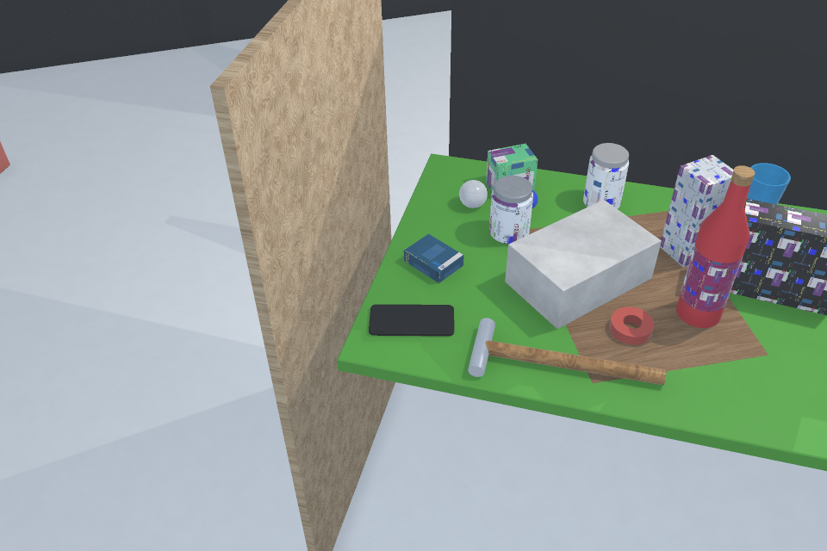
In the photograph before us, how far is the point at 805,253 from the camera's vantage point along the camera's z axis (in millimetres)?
1322

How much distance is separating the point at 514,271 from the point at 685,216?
324mm

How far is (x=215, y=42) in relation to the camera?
12.927 ft

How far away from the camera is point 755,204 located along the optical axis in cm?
135.4

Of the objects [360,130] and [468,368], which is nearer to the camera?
[468,368]

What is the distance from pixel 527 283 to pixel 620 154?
0.350 m

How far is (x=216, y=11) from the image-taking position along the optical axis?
3.841 metres

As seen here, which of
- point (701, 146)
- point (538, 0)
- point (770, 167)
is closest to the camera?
point (770, 167)

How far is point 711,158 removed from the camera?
4.631 ft

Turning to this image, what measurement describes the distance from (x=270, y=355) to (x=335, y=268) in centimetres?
28.8

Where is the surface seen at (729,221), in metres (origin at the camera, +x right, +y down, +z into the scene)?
(0.489, -0.083, 1.230)

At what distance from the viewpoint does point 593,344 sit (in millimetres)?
1343

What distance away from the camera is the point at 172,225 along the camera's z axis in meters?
2.891

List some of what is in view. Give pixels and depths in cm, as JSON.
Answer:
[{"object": "ball", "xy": [473, 194], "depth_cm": 158.2}]

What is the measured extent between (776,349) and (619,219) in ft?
1.127

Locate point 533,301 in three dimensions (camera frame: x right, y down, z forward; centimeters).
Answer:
(21.2, 4.6, 140.1)

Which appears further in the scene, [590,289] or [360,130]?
[360,130]

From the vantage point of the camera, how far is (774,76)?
1676 mm
